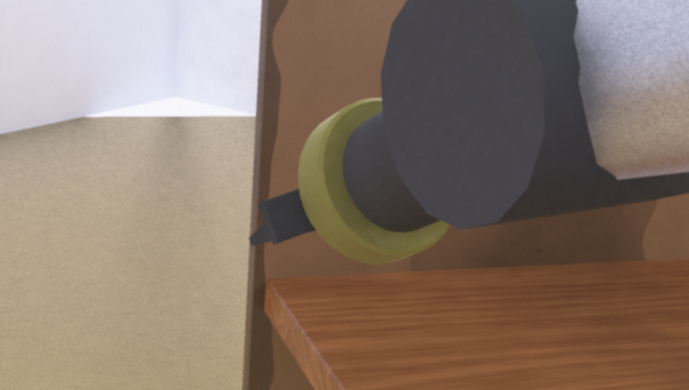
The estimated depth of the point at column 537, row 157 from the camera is 16.9 in.
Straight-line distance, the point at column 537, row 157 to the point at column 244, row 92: 182.0 in.
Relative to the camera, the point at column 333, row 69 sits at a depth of 36.9 in.
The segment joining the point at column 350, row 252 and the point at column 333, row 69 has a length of 14.1 in.
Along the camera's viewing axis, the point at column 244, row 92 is 197.2 in out.
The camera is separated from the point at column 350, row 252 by 23.7 in.
